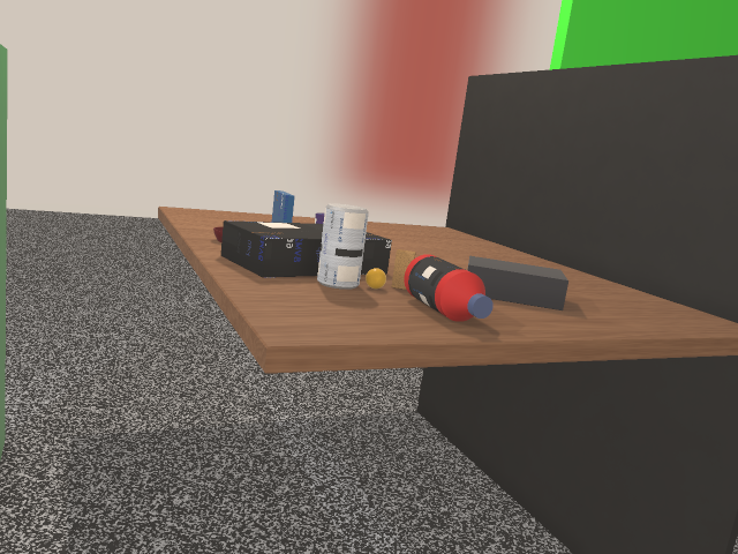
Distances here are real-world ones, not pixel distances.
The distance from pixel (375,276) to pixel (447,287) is 166 millimeters.
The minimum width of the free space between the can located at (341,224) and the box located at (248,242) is 21 millimeters.
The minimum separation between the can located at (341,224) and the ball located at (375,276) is 8 millimeters.
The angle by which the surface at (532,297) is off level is 90°.
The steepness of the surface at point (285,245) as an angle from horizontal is 89°.
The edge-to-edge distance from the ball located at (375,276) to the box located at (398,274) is 20 millimeters.
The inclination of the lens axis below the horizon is 12°.
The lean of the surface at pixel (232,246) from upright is 0°.
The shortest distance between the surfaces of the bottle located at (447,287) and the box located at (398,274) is 51 millimeters.
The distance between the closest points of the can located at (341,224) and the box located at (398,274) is 56 millimeters.
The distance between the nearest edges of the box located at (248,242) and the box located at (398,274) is 75 millimeters.
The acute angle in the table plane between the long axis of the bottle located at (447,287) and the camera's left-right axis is 68°.
